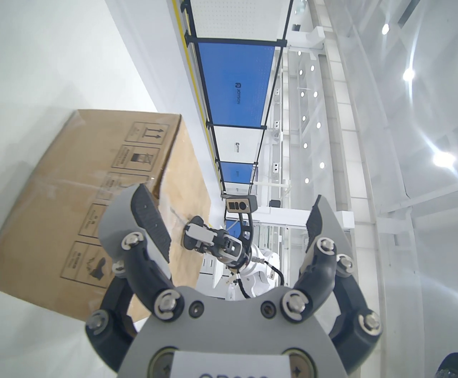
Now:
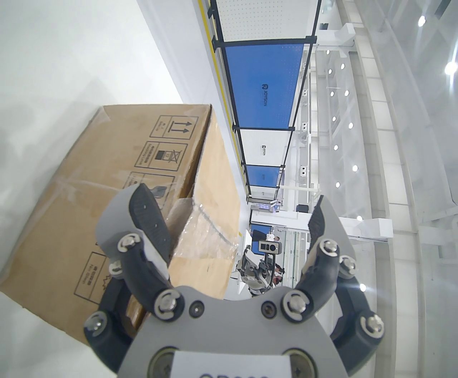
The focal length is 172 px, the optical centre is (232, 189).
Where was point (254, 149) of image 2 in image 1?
[228, 146]
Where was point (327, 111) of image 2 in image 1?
[298, 111]
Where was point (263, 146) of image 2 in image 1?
[237, 144]
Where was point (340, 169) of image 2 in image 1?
[309, 166]
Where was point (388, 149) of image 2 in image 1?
[351, 147]
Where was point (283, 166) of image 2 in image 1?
[256, 163]
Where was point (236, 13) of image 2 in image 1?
[209, 10]
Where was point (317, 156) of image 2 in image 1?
[288, 153]
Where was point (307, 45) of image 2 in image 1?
[278, 47]
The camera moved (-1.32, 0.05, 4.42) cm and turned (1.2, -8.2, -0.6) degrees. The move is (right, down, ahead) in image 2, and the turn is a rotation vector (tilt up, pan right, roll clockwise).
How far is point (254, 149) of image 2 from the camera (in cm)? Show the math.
Match in image 1: (228, 146)
Lens distortion: small
Without the rotation = (228, 146) rotated by (-1.2, 8.2, 0.6) degrees = (253, 150)
Disparity in x = 253 - 254 = -1 px, too small to triangulate
Estimated depth ≈ 389.8 cm
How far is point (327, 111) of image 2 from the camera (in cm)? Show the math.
Match in image 1: (298, 111)
Lens distortion: small
Without the rotation = (298, 111) rotated by (-1.2, 8.2, 0.6) degrees = (328, 111)
Disparity in x = 328 - 327 = 1 px, too small to triangulate
Estimated depth ≈ 638.5 cm
